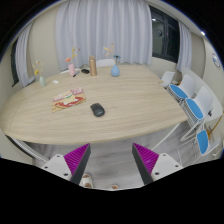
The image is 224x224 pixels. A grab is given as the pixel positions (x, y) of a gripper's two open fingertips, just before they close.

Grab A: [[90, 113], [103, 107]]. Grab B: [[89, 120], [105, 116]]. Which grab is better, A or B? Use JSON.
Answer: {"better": "A", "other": "slips"}

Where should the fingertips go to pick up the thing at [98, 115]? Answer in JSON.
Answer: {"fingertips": [[91, 114], [105, 109]]}

